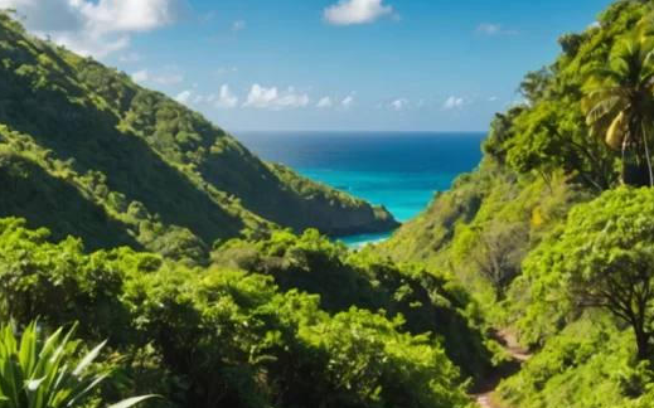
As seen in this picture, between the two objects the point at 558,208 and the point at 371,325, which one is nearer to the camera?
the point at 371,325

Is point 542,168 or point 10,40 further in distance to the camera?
point 10,40

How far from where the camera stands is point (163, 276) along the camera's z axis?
924 cm

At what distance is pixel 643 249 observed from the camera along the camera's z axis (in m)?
16.4

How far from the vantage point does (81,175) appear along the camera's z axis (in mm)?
57888

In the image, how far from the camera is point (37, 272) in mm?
7195

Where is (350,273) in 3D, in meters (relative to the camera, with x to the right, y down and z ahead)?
(0.73, 2.22, 22.89)

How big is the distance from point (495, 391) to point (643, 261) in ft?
27.8

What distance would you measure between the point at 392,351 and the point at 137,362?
6.48 meters

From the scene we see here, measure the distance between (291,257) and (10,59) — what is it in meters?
56.7

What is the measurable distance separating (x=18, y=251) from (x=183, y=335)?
2.14 meters

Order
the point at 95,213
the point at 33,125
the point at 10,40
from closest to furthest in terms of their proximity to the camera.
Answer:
the point at 95,213 → the point at 33,125 → the point at 10,40

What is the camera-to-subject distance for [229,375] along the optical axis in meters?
8.71

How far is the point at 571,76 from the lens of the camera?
38073mm

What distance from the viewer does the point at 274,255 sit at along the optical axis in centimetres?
2165

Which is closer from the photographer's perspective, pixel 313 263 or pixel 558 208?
pixel 313 263

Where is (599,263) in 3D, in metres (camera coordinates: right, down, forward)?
(6.10, 1.39, 16.78)

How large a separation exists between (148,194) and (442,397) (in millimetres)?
54123

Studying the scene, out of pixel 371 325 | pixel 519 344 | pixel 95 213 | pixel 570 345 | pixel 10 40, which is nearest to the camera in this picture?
pixel 371 325

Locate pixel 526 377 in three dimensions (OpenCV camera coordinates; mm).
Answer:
(5787, 5087, 21336)

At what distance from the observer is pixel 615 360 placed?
17193 mm

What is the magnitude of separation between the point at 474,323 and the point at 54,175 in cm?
2820

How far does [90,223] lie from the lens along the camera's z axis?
1686 inches
